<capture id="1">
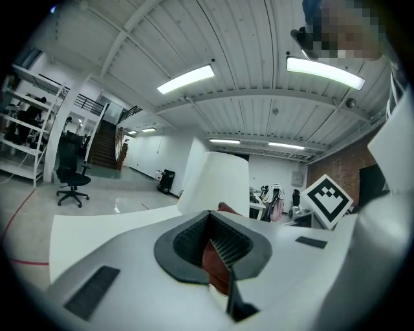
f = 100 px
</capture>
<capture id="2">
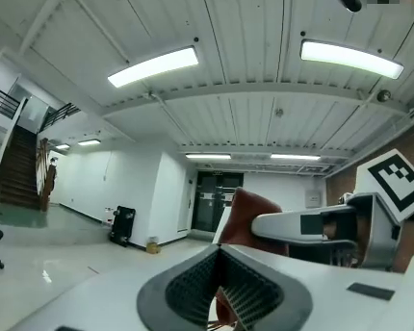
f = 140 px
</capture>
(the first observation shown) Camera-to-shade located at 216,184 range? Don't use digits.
Twenty-one centimetres
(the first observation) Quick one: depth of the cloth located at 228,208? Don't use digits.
Eighteen centimetres
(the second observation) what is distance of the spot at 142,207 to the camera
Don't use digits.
Three hundred sixteen centimetres
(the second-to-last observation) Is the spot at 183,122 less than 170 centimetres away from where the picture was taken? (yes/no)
No
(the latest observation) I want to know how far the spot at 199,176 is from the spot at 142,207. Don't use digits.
Two hundred seventy-four centimetres
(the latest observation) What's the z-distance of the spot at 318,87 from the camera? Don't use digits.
One hundred fifty-nine centimetres
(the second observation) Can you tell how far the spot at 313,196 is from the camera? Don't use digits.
Four hundred twenty-one centimetres
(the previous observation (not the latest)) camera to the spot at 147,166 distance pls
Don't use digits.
Four hundred thirty-five centimetres
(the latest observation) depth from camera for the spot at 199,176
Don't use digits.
Five hundred fifty-four centimetres
